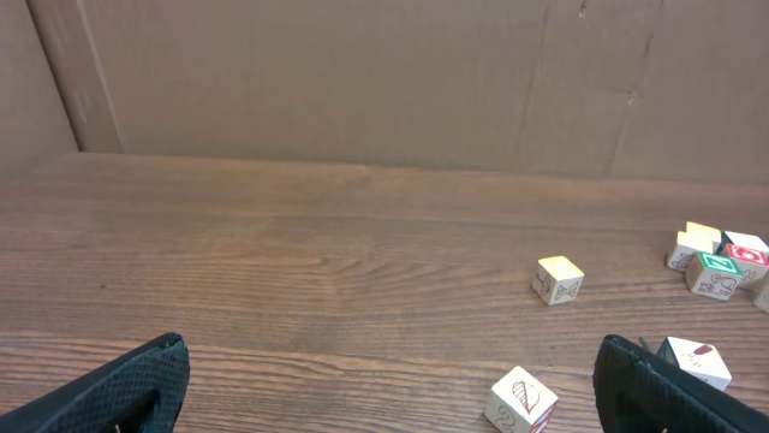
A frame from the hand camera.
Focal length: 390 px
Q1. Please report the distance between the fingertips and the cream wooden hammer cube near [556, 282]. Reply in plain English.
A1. From the fingertips, the distance to the cream wooden hammer cube near [556, 282] comes to 28.7 cm.

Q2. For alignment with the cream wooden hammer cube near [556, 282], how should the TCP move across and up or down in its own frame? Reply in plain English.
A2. The in-plane displacement from the gripper axis to the cream wooden hammer cube near [556, 282] amounts to 14.9 cm right and 12.7 cm down.

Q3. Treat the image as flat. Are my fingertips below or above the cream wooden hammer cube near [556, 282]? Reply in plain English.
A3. In the image, the fingertips are below the cream wooden hammer cube near [556, 282].

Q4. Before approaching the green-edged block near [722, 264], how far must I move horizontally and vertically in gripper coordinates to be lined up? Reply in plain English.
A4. The alignment correction needed for the green-edged block near [722, 264] in the end effector's frame is 31.5 cm right and 12.6 cm down.

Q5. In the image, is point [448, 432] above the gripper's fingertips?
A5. No.

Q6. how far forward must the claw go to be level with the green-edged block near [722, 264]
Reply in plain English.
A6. Ignoring sideways offset, the green-edged block near [722, 264] is ahead of the fingertips along the tool axis by 23.5 cm.

